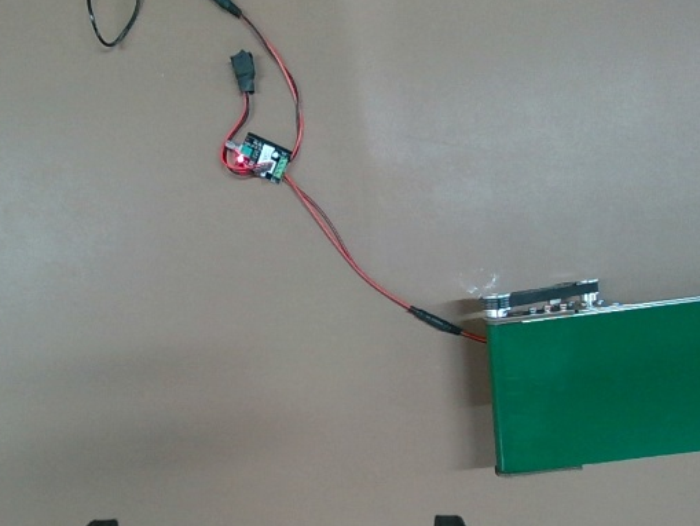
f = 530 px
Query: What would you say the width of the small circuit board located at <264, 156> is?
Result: The small circuit board located at <264, 156> is roughly 3.4 centimetres across.
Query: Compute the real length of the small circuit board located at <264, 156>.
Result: Taking its longest dimension, the small circuit board located at <264, 156> measures about 5.1 centimetres.
